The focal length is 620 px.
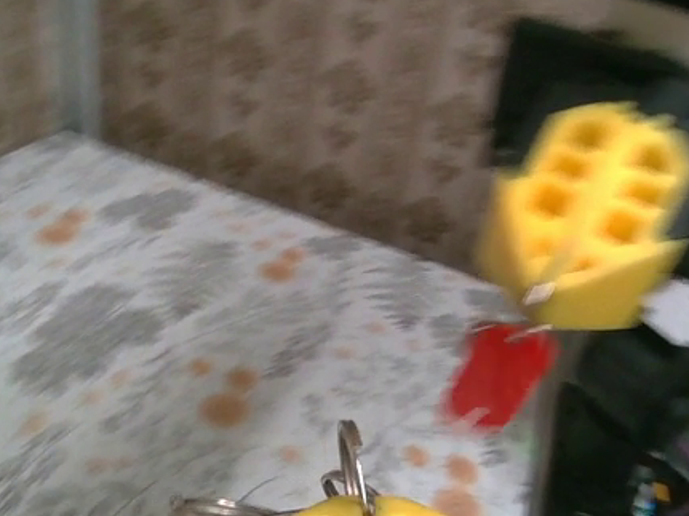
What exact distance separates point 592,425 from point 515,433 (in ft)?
0.284

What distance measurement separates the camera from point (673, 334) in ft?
1.434

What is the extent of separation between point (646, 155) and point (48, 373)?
1.584 ft

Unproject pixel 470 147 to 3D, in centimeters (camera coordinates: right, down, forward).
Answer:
(15.3, -13.3, 76.1)

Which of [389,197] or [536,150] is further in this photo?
[389,197]

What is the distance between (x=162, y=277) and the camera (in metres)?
0.649

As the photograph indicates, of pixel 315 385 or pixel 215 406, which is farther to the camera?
pixel 315 385

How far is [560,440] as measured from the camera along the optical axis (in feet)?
1.702

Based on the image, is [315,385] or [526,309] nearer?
[526,309]

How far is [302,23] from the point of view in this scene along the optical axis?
768 millimetres

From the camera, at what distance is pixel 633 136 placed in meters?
0.174

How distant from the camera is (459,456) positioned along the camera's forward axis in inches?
20.26

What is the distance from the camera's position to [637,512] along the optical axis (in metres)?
0.497

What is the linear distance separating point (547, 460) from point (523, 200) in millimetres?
423

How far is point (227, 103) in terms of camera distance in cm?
85.3

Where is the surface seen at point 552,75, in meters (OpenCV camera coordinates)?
(0.068, -0.059, 0.205)

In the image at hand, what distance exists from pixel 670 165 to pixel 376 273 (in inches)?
22.26

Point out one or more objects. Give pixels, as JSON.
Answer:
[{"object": "red-headed key", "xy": [497, 376]}]
